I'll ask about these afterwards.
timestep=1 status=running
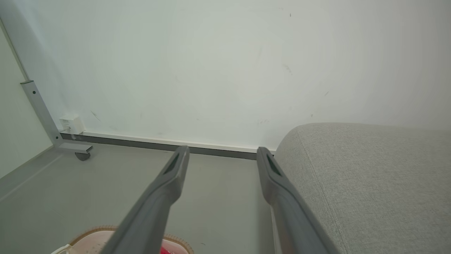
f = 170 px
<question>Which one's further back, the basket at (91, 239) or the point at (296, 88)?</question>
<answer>The point at (296, 88)</answer>
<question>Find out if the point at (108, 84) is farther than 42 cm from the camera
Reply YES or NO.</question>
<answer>YES</answer>
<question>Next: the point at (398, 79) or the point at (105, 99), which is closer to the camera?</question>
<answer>The point at (398, 79)</answer>
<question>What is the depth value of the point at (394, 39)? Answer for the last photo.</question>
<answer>52.3 cm</answer>
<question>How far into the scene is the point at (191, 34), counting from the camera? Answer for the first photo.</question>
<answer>61.7 cm</answer>
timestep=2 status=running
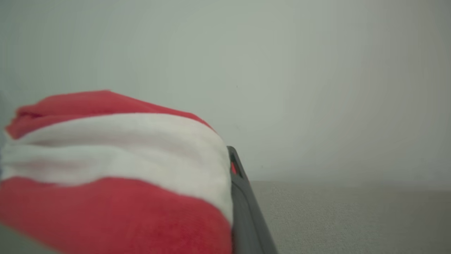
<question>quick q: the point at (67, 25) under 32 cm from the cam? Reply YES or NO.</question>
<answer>NO</answer>
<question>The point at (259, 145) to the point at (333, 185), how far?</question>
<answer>38.7 cm</answer>
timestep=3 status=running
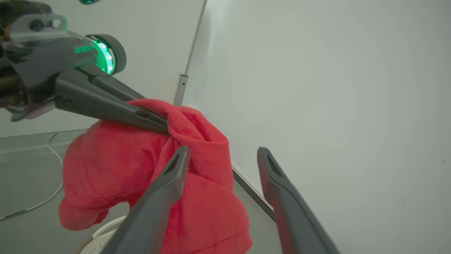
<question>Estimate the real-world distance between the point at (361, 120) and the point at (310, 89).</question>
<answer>14.3 cm</answer>
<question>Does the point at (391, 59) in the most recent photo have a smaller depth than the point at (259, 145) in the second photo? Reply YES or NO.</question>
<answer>YES</answer>
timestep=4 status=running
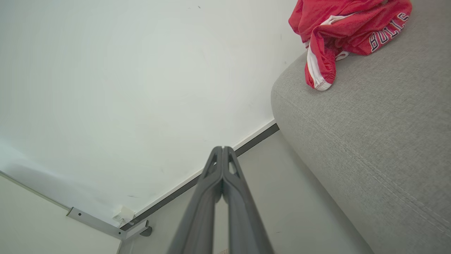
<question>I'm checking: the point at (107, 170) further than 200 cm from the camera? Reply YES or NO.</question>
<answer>NO</answer>
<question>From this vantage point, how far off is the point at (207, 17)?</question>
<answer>57.8 cm</answer>
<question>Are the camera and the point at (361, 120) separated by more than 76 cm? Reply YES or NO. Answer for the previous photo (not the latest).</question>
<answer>NO</answer>
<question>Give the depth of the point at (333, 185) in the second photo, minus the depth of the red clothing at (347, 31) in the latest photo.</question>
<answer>51.4 cm</answer>
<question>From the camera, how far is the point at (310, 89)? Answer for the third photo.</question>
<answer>46.6 cm</answer>
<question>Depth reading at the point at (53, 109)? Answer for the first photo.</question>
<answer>89.7 cm</answer>
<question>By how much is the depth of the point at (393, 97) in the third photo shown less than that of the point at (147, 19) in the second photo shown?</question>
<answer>24.3 cm</answer>
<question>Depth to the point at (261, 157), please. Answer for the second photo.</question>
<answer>74.0 cm</answer>
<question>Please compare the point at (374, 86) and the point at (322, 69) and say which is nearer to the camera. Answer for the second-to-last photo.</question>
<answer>The point at (374, 86)</answer>
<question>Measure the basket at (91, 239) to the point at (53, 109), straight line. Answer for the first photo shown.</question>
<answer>88.2 cm</answer>
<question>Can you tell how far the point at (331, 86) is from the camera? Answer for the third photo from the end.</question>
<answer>61.3 cm</answer>
